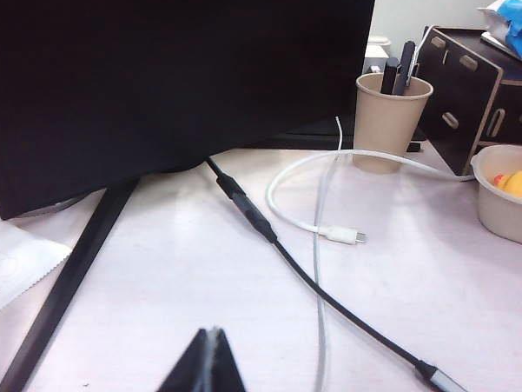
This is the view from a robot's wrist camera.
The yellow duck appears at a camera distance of 363 millimetres.
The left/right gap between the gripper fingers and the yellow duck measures 241 millimetres right.
